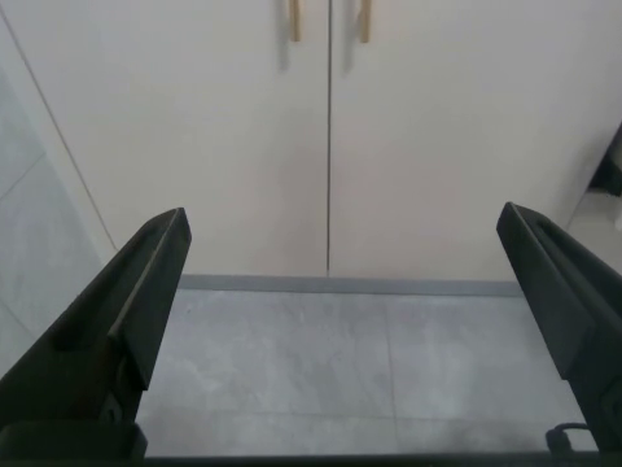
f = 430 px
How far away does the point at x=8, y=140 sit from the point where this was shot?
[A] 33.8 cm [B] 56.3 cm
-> [B] 56.3 cm
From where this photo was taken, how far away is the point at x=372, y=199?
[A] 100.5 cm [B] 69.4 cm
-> [B] 69.4 cm
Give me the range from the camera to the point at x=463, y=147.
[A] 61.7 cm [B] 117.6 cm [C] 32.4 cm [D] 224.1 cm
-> [A] 61.7 cm
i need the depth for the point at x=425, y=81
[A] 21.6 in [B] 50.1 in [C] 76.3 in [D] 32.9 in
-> [A] 21.6 in
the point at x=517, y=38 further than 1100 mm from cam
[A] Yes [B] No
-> [B] No
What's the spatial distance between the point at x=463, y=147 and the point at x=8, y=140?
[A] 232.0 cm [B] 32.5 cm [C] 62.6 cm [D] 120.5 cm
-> [C] 62.6 cm
